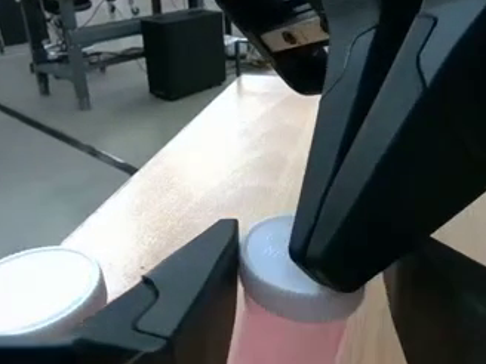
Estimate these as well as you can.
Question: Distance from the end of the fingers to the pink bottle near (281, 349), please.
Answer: roughly 0.026 m

